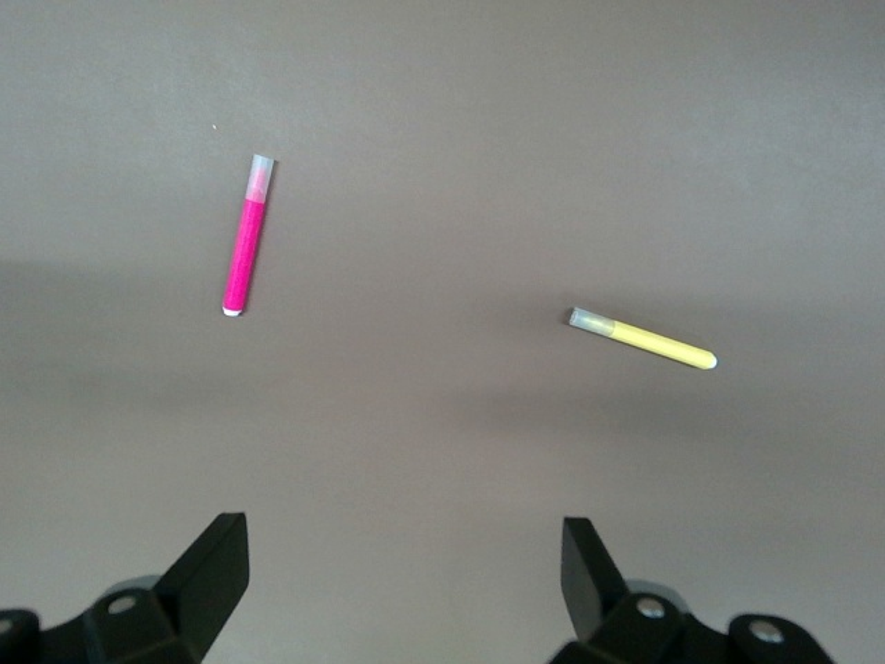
Putting the yellow pen seen at (x=582, y=318) and the magenta pen seen at (x=263, y=165) in a lunchbox without changing their sideways order in the image, on which side does the yellow pen seen at (x=582, y=318) end up: left or right?
A: left
B: right
B
A person stands in front of the camera, facing it. Which of their hands, left or right, is nearer to the yellow pen seen at (x=582, y=318)?
A: left
B: right
A
For someone behind the camera facing the same way, is the magenta pen seen at (x=263, y=165) on their right-hand side?
A: yes
B: no
B
